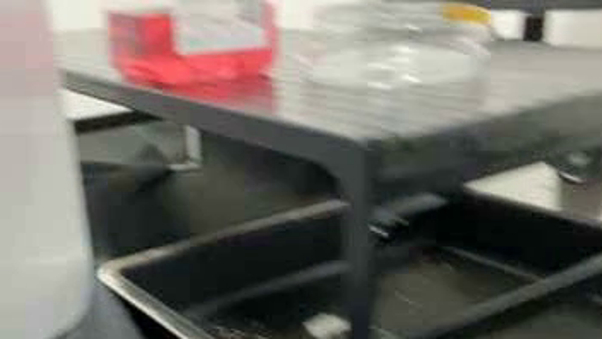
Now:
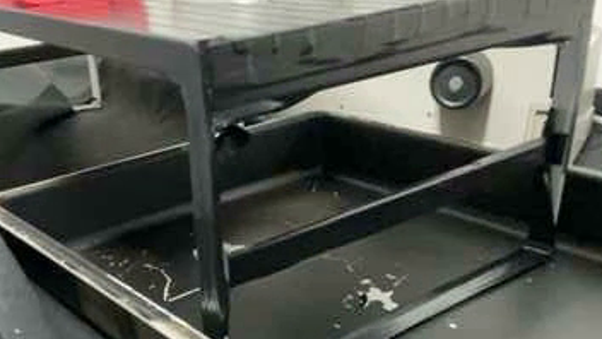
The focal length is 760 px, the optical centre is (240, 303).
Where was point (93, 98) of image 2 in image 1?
[189, 158]
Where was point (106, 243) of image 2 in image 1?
[217, 313]
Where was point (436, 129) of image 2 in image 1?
[558, 204]
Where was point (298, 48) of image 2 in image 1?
[460, 143]
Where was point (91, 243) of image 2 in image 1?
[202, 312]
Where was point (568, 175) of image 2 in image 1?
out of view
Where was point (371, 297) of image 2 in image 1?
out of view
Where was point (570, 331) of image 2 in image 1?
out of view
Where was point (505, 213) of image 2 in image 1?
out of view
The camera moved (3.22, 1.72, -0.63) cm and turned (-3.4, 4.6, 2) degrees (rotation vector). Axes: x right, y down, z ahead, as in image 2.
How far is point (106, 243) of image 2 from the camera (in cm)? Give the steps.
Match in image 1: (217, 313)
Lens distortion: small
Corrected for the turn = (217, 313) rotated by (3.4, -4.6, -2) degrees = (155, 270)
Shift in x = 155 - 106 = 49 px
Pixels from centre = 155 - 240 = -85 px
Depth = (focal length * move right - pixels from centre * move ahead) / shift = (760 * 3.22 - (-85) * (-0.63)) / 49 = (2447.2 - 53.55) / 49 = 2393.65 / 49 = 48.9 cm
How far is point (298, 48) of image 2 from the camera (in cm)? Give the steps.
Match in image 1: (460, 143)
Lens distortion: small
Corrected for the turn = (460, 143) rotated by (3.4, -4.6, -2) degrees = (391, 92)
Shift in x = 391 - 298 = 93 px
Pixels from centre = 391 - 240 = 151 px
Depth = (focal length * move right - pixels from centre * move ahead) / shift = (760 * 3.22 - 151 * (-0.63)) / 93 = (2447.2 - (-95.13)) / 93 = 2542.33 / 93 = 27.3 cm
